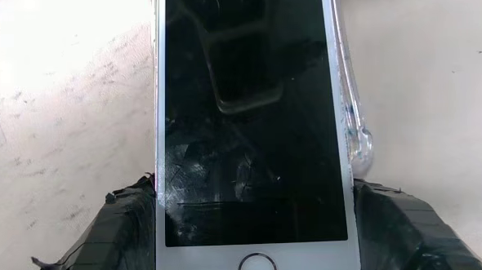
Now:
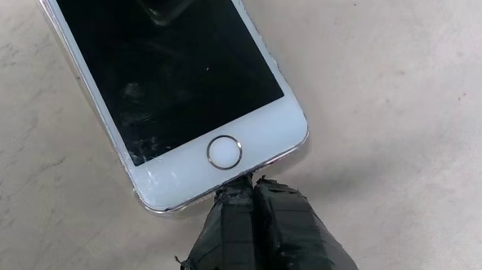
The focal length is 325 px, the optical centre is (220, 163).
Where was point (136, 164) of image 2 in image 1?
moved
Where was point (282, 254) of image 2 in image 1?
on the gripper
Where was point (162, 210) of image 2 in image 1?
moved
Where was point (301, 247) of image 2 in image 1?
on the gripper
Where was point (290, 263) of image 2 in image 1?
on the gripper
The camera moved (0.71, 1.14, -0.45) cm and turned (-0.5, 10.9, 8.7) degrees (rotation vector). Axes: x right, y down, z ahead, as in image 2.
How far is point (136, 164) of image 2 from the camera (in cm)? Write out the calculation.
Match in image 1: it moved, so can't triangulate
Depth by eye ≈ 9.6 cm
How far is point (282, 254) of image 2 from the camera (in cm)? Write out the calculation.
Match in image 1: it moves with the camera, so can't triangulate
Depth by eye ≈ 6.3 cm
